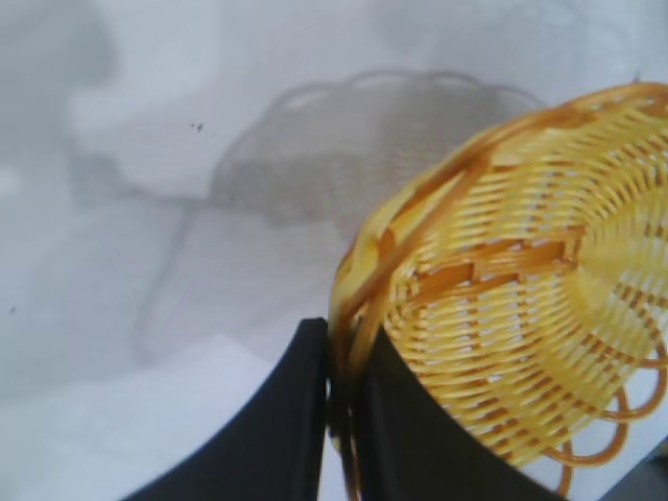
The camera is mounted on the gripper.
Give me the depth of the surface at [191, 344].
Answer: 8 in
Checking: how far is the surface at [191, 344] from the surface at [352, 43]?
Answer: 5 in
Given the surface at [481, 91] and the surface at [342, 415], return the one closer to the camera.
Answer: The surface at [342, 415]
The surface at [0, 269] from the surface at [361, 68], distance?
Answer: 6 in
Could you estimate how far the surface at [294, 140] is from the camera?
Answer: 8 in
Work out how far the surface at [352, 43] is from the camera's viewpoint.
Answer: 8 in
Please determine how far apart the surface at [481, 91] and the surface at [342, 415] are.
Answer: 7 in
